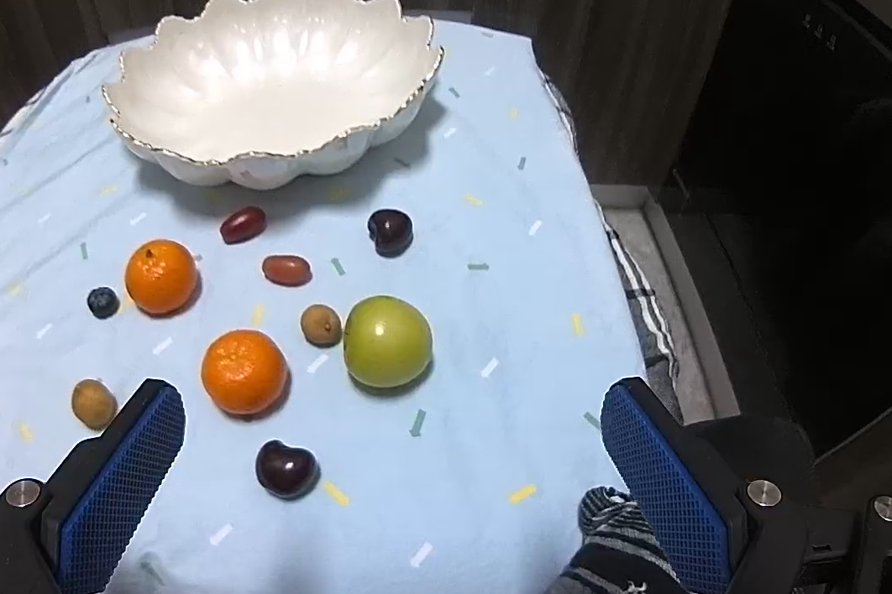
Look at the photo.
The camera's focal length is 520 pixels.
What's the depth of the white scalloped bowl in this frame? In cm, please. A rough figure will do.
48
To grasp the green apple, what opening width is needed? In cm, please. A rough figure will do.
4
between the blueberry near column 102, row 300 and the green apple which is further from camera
blueberry
